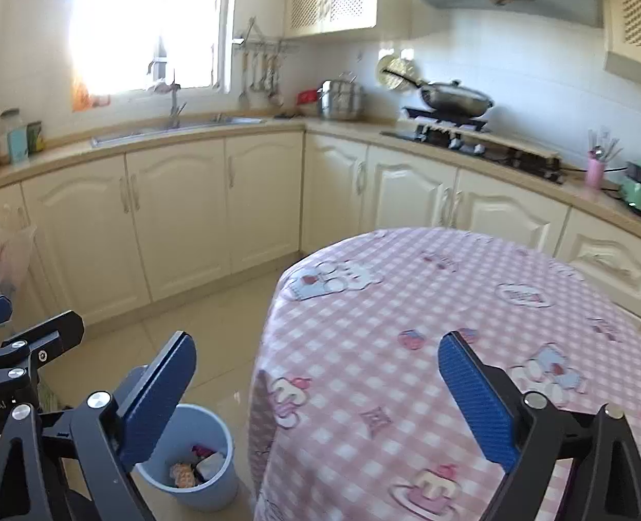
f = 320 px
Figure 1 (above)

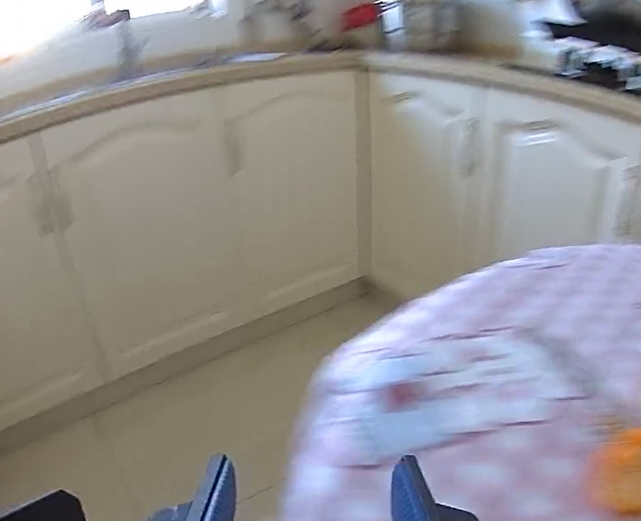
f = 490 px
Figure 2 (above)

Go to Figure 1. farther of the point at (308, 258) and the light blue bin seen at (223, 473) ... the light blue bin seen at (223, 473)
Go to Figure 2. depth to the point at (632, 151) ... 77cm
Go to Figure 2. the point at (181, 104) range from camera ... 106cm
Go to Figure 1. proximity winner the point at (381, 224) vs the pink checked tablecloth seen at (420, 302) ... the pink checked tablecloth seen at (420, 302)
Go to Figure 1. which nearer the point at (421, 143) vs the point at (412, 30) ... the point at (421, 143)
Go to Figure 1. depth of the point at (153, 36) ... 125cm
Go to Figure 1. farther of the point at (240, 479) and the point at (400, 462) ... the point at (240, 479)
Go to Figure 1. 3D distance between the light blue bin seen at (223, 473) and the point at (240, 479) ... 27cm
